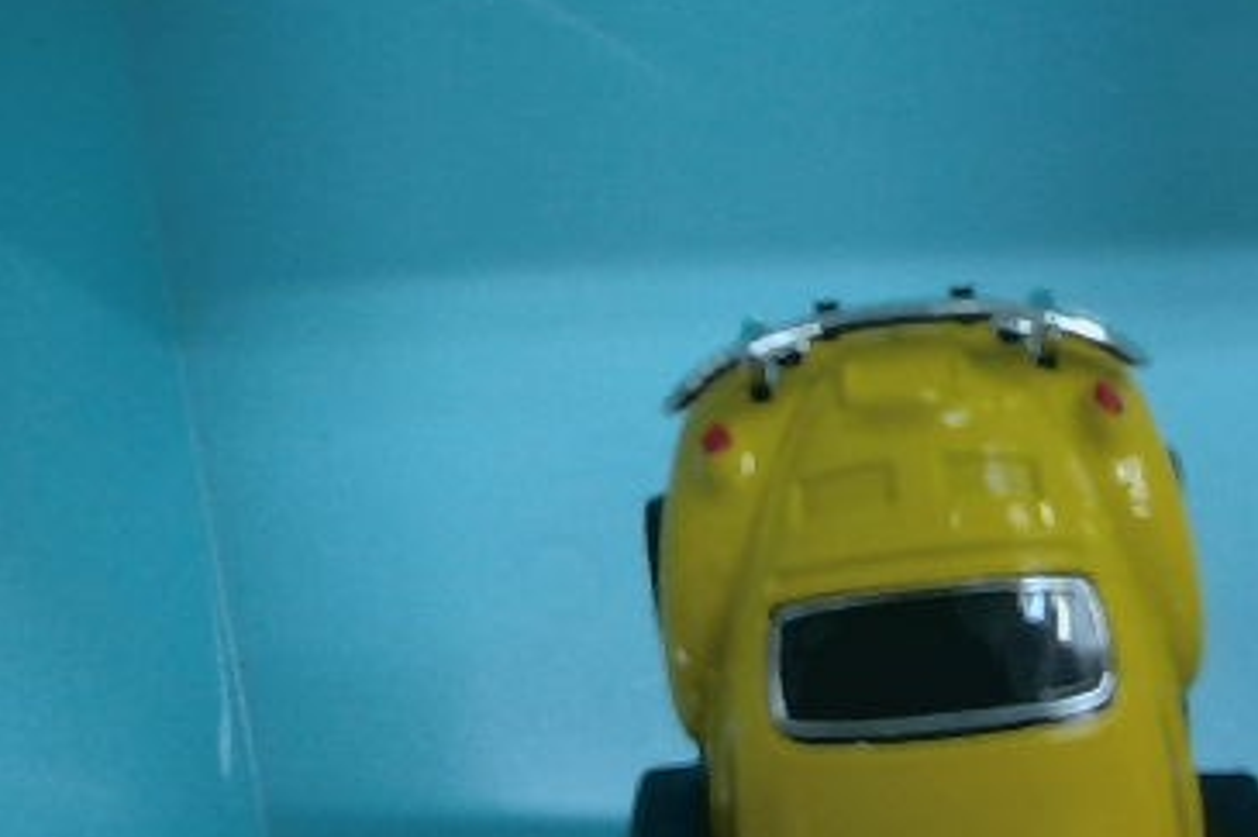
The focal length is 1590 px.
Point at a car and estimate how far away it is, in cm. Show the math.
Location: (928, 559)
Endpoints: (676, 709), (1183, 698)
Span in pixels = √((1183 - 676)² + (709 - 698)²) = 507 px
True span ≈ 4.2 cm
Depth = focal length · true span / span in pixels = 1590 · 4.2 / 507 = 13.2 cm
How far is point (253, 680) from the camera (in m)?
0.285
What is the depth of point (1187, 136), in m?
0.233
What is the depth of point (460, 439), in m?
0.266
